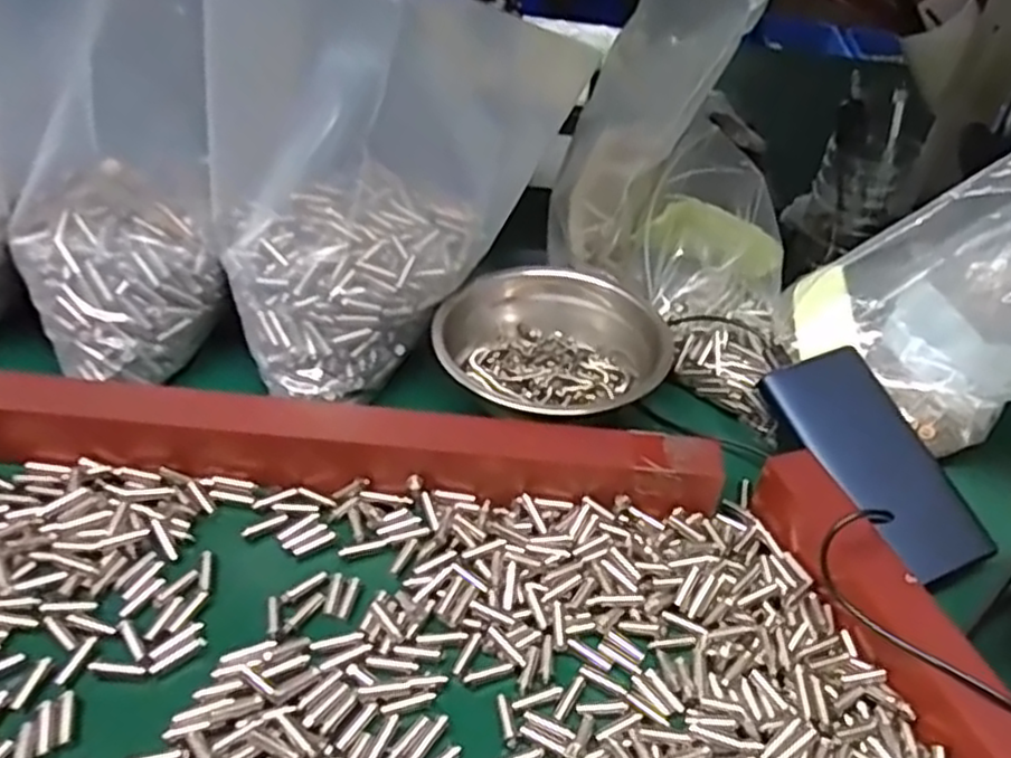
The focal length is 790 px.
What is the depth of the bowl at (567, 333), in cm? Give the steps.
Opposite edges: (432, 323), (673, 361)
Real size ≈ 14.5 cm
Apparent size = √((673 − 432)² + (361 − 323)²) = 244 px
Distance = focal length × real size / apparent size = 790 × 14.5 / 244 = 46.9 cm
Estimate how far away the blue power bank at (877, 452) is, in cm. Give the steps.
Opposite edges: (799, 361), (952, 573)
Real size ≈ 13.4 cm
Apparent size = √((952 − 799)² + (573 − 361)²) = 261 px
Distance = focal length × real size / apparent size = 790 × 13.4 / 261 = 40.6 cm
